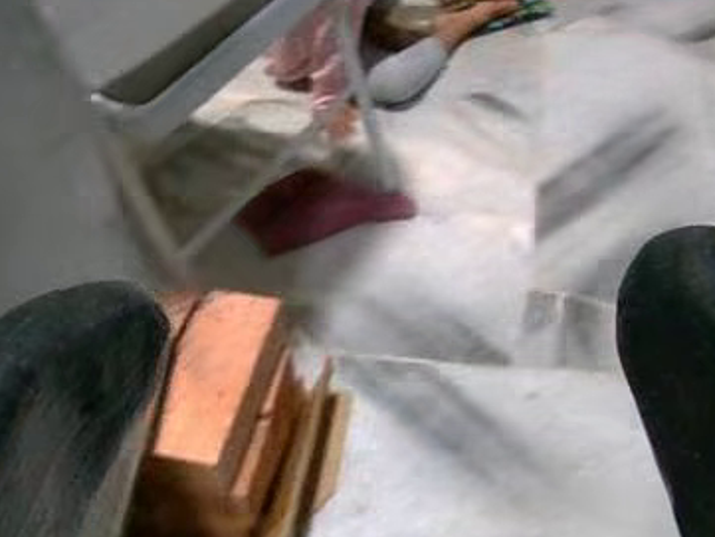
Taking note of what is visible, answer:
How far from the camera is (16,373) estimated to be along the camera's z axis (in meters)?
0.07

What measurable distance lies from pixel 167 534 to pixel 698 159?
89.7 cm

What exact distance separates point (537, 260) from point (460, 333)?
0.16m

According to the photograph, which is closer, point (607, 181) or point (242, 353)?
point (242, 353)

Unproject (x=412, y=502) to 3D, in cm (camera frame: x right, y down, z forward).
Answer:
(5.9, 25.1, 86.1)

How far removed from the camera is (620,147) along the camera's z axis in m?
1.22

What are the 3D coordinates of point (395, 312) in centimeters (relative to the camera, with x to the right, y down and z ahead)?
(4.7, 5.7, 103.6)

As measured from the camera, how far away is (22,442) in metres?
0.07

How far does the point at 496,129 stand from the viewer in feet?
4.17

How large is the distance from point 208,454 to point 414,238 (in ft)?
1.69

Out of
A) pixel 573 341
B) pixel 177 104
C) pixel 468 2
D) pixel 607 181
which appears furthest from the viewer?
pixel 468 2

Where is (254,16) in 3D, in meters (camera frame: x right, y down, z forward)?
(-0.109, -0.264, 0.842)

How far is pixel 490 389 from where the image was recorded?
3.109ft

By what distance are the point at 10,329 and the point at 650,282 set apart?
0.233 ft

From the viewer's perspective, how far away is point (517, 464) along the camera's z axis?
2.892 ft

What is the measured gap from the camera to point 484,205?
1157 mm

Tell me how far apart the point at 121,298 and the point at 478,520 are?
31.71 inches

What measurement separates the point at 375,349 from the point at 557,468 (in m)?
0.26

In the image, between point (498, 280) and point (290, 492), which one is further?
point (498, 280)

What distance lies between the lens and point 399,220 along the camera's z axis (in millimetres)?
1147

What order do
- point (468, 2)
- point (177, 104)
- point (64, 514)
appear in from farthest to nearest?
point (468, 2), point (177, 104), point (64, 514)

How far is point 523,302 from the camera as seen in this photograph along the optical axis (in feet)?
3.39

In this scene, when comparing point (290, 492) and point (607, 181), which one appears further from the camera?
point (607, 181)
